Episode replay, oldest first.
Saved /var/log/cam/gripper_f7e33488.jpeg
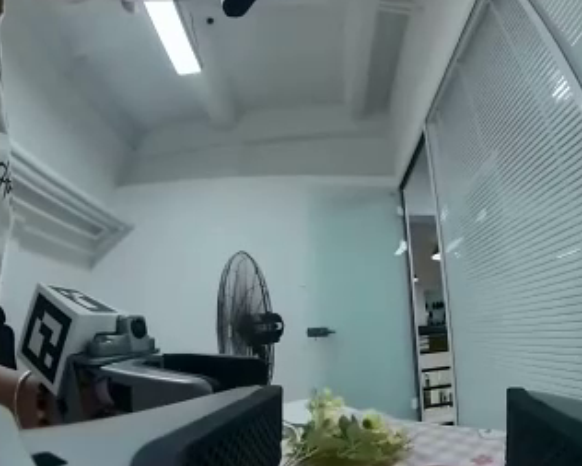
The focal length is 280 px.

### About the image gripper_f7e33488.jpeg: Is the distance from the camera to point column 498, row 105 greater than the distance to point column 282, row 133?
No

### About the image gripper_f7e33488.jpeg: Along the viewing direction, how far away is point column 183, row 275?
I'd estimate 8.7 feet.

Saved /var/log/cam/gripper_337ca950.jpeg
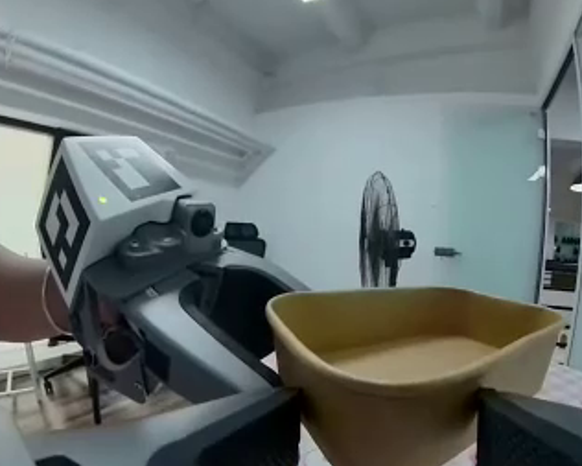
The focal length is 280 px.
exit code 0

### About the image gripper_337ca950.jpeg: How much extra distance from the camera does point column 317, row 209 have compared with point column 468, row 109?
Point column 317, row 209 sits 2.7 feet further back.

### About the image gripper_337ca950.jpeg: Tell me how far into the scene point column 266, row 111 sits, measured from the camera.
Depth: 11.2 feet.

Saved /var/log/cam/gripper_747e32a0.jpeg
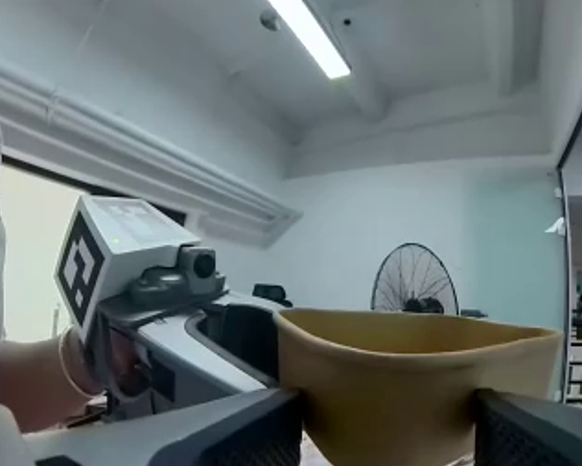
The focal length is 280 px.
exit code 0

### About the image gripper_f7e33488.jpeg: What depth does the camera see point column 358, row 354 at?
About 7.0 feet from the camera.

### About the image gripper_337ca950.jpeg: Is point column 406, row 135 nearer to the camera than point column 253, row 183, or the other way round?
Point column 406, row 135, it seems.

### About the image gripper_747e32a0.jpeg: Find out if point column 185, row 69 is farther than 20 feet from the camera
No

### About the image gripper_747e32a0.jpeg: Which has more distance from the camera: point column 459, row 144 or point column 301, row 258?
point column 301, row 258

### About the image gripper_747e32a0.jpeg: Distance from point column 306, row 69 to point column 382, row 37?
I get 2.8 feet.

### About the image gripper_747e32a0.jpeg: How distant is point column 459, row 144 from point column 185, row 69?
9.3 feet

